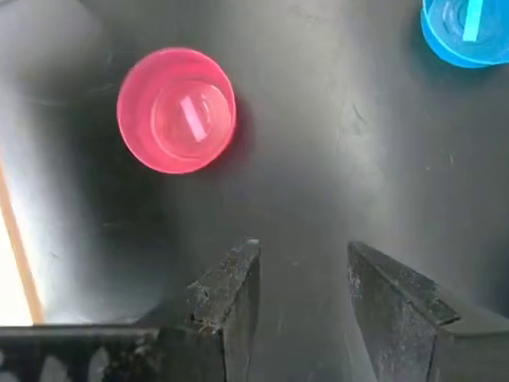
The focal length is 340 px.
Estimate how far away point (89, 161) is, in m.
0.383
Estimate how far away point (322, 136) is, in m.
0.351
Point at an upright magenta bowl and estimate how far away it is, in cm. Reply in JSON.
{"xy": [177, 109], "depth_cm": 36.7}
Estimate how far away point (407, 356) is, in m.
0.068
